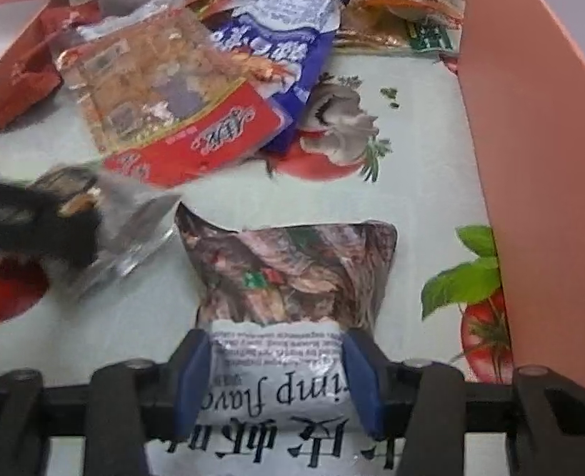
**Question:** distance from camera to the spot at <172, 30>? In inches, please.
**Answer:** 14.0 inches

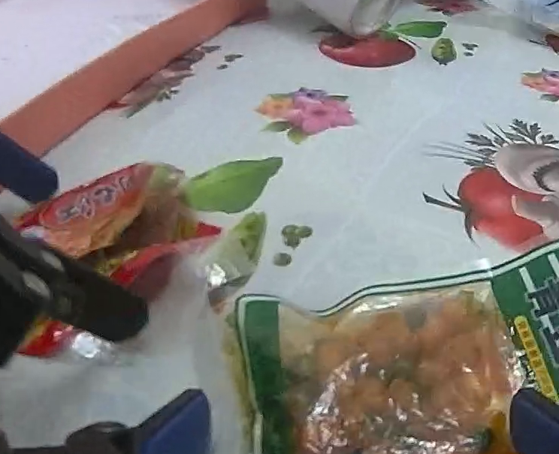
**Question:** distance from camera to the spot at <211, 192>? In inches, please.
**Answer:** 9.9 inches

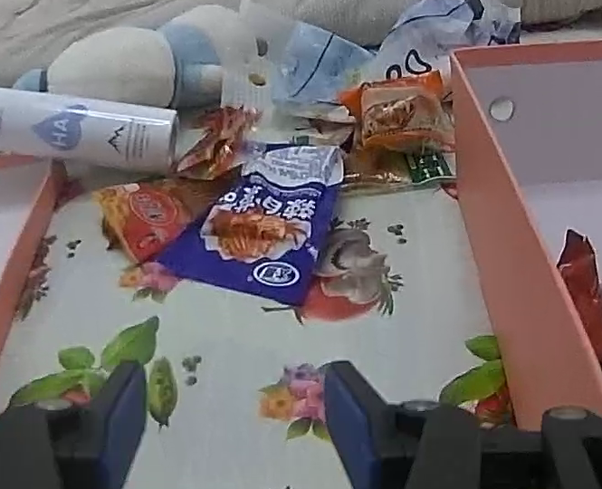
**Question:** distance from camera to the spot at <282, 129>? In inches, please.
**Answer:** 24.2 inches

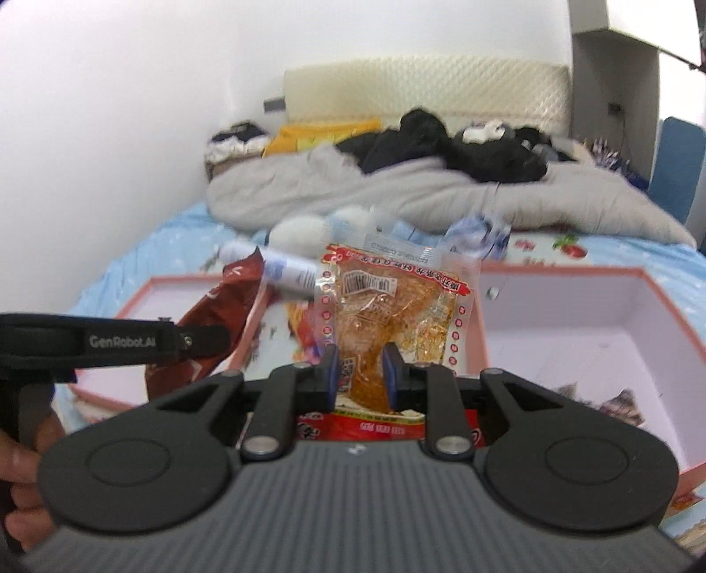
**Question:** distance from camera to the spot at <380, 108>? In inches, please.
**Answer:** 71.2 inches

